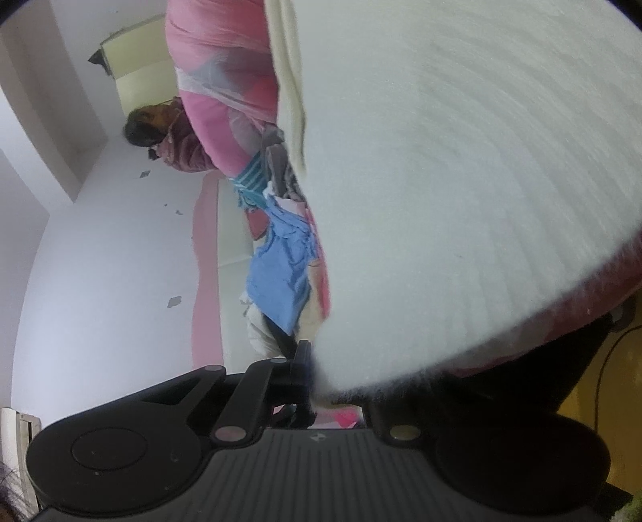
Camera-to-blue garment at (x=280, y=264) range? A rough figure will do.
approx. 63 centimeters

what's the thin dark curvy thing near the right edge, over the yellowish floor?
a black cable

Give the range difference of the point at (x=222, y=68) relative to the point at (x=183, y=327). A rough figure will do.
approx. -78 centimeters

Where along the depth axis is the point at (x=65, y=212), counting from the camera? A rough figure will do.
approx. 180 centimeters

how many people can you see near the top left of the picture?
just one

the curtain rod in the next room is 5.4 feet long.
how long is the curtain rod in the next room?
the curtain rod is 5.4 feet long.

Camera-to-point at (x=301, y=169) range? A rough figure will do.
approx. 37 centimeters

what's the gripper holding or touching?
a white fuzzy cloth

